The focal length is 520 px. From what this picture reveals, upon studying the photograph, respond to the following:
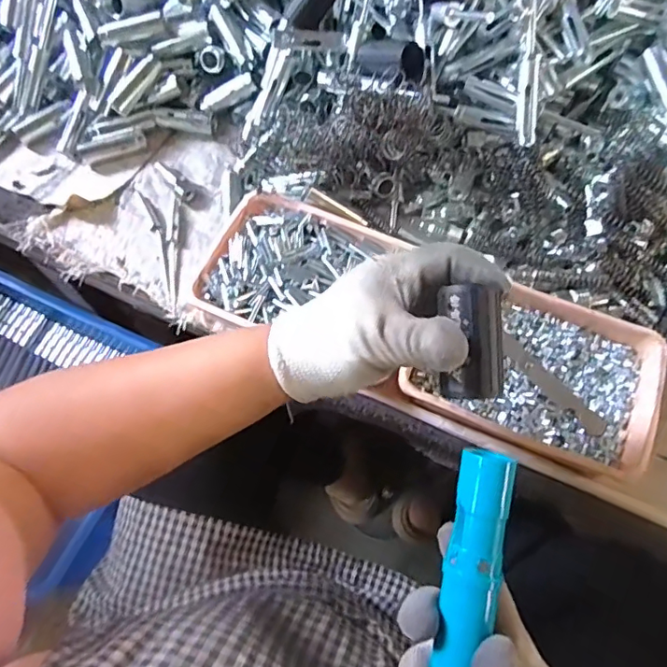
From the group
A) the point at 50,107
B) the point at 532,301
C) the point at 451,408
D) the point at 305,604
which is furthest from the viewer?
the point at 50,107

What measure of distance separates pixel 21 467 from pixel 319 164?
371 mm

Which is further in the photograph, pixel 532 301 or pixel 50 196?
pixel 50 196

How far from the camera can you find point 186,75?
0.58 metres

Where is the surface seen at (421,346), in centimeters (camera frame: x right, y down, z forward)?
(4.5, 0.6, 26.5)

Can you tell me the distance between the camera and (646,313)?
1.583 ft

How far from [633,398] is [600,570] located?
193 millimetres

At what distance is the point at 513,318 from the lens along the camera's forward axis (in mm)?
481

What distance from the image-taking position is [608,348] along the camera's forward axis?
18.65 inches

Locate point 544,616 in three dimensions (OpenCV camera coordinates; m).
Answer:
(0.223, 0.299, 0.552)

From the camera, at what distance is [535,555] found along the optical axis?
0.59m

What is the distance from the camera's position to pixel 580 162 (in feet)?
1.70

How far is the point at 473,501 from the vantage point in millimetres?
286

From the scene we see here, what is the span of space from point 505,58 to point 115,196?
16.69 inches

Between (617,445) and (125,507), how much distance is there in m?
0.48

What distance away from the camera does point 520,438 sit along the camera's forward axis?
43.8 centimetres

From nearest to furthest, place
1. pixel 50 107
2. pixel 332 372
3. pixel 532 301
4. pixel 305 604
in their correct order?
pixel 332 372
pixel 305 604
pixel 532 301
pixel 50 107

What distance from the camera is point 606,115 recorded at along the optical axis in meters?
0.54

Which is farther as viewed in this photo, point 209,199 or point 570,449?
point 209,199

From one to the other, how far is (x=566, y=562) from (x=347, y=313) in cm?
43.7

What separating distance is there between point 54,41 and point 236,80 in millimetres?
211

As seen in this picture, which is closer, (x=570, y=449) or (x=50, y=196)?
(x=570, y=449)

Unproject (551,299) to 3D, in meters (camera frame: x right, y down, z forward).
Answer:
(0.198, -0.031, 0.475)
